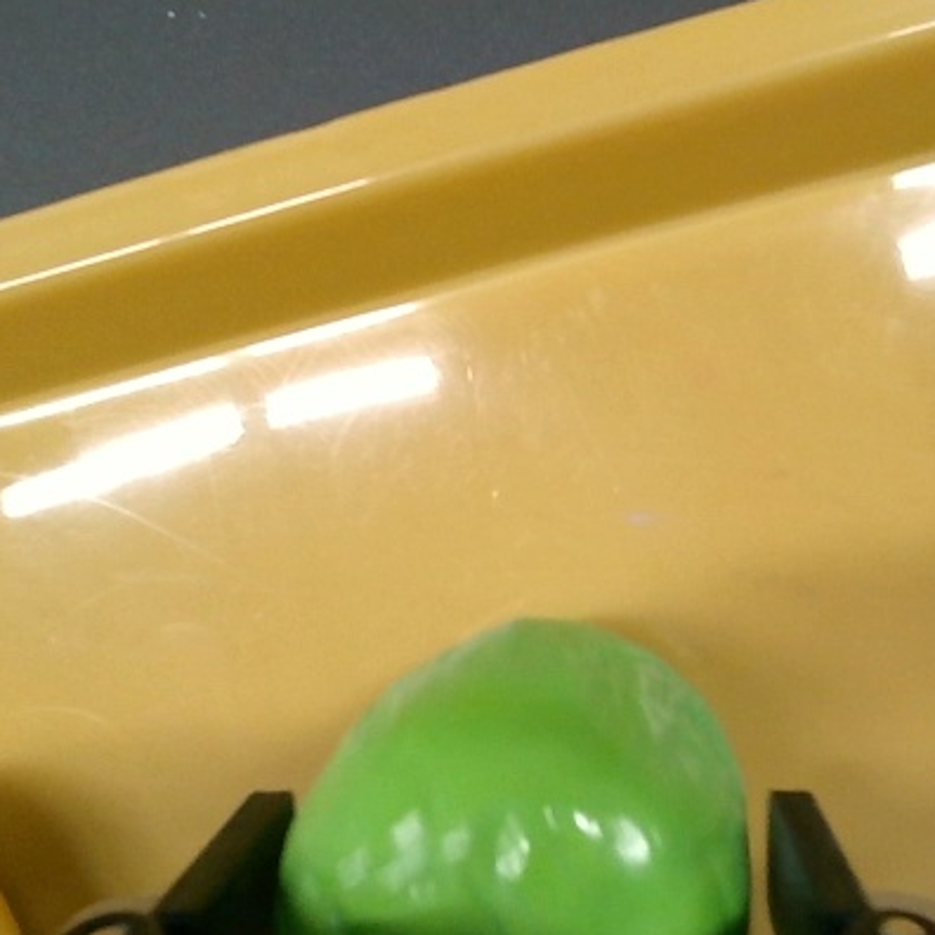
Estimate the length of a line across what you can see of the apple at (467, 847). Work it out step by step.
Physical span ~ 6.4 cm
Endpoints: (286, 847), (747, 847)
Span in pixels = 747 - 286 = 461 px
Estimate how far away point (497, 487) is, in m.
0.18
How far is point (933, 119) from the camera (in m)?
0.16
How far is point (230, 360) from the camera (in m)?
0.18
